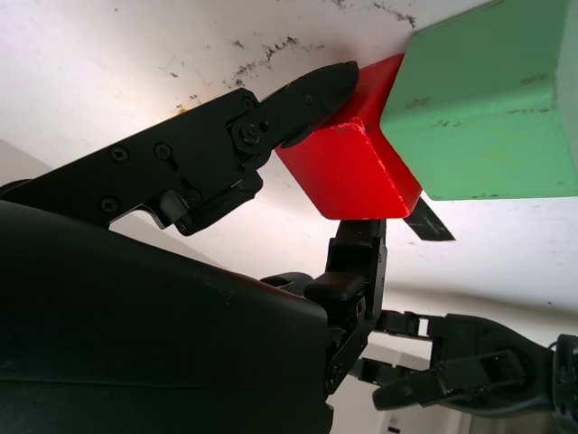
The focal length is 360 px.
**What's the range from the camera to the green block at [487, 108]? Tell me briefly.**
Close to 0.093 m.

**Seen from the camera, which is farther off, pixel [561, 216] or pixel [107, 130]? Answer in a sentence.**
My answer is pixel [107, 130].

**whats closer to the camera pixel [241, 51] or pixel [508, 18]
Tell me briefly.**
Closer: pixel [508, 18]

